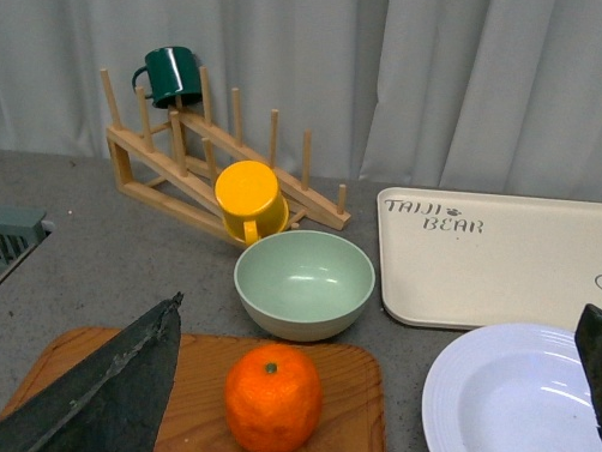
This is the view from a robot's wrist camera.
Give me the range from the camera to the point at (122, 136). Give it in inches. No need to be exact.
25 in
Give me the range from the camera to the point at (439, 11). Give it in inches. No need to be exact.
24 in
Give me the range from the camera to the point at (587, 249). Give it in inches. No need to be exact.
24 in
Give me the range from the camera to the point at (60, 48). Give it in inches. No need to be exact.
28 in
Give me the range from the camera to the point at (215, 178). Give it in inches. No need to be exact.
26 in
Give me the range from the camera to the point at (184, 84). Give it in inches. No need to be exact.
27 in
